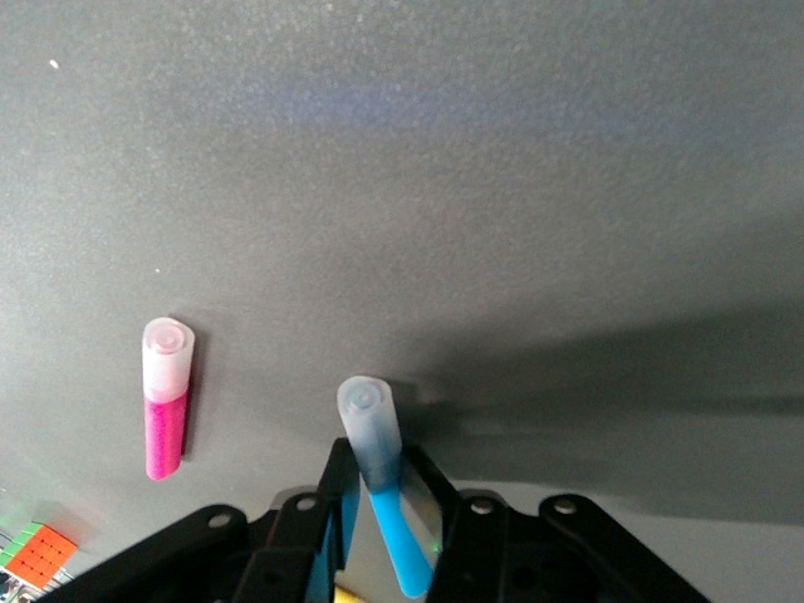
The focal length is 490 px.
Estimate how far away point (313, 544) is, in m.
0.100
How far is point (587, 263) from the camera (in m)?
0.086
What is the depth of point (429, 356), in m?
0.118
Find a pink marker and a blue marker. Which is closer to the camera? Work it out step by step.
Pink marker: pixel (168, 339), depth ≈ 15.4 cm
Blue marker: pixel (367, 411), depth ≈ 12.7 cm
Comparison: 12.7 < 15.4
Closer: blue marker
